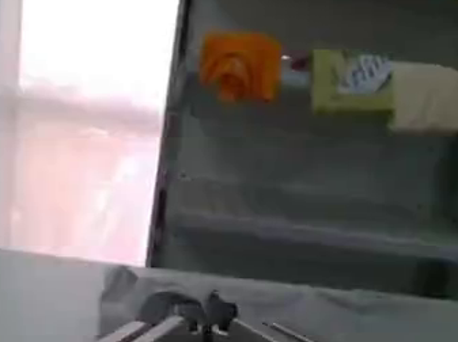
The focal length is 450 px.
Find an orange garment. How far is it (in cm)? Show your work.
Pixel: (239, 64)
Edges: (200, 67), (279, 67)
Size in pixels = 279 − 200 = 79 px
True size ≈ 17.6 cm
Distance from the camera = focal length × true size / size in pixels = 450 × 17.6 / 79 = 100.3 cm
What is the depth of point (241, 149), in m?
1.419
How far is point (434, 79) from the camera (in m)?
1.026
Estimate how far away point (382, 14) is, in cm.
137.9
